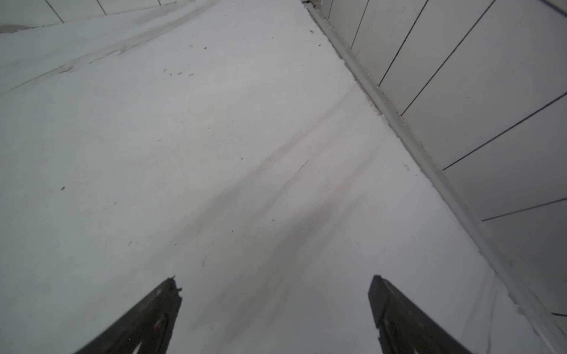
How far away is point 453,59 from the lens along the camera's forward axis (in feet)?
0.693

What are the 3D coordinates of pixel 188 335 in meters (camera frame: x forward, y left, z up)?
(0.125, 0.055, -0.093)

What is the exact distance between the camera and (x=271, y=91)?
0.727 ft

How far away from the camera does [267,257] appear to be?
0.482 ft

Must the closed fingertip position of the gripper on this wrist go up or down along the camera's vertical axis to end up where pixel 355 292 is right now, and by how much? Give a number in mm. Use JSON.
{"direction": "down", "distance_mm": 26}

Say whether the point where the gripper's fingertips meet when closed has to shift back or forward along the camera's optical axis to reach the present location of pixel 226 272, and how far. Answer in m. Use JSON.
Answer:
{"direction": "forward", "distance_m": 0.046}

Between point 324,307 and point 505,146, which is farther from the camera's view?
point 505,146

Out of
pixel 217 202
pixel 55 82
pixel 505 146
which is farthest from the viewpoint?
pixel 55 82

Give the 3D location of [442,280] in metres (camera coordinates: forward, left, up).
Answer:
(0.148, -0.124, -0.072)

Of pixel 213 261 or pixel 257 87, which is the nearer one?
pixel 213 261

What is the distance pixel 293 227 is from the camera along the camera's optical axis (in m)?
0.158

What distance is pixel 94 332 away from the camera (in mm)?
124

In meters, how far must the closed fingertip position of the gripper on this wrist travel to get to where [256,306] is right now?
0.051

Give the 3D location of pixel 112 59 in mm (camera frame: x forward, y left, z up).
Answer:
(235, 195, 130)

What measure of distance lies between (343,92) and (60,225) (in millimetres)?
287

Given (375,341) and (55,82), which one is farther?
(55,82)

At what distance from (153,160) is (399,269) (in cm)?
21.8

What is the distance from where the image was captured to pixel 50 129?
18.9cm

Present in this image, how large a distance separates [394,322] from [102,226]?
195mm

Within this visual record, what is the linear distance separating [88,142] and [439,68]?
0.370 m

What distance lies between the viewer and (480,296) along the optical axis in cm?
14.4

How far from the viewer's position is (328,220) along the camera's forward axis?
16.2 cm

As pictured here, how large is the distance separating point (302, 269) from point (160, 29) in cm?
32.5

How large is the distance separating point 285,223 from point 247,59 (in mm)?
195

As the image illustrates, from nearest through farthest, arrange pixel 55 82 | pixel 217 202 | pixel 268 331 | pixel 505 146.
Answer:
pixel 268 331
pixel 217 202
pixel 505 146
pixel 55 82

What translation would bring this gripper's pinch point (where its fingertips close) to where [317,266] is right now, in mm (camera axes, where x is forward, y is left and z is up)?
(51, -29, -11)

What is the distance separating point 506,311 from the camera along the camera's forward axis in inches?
5.55
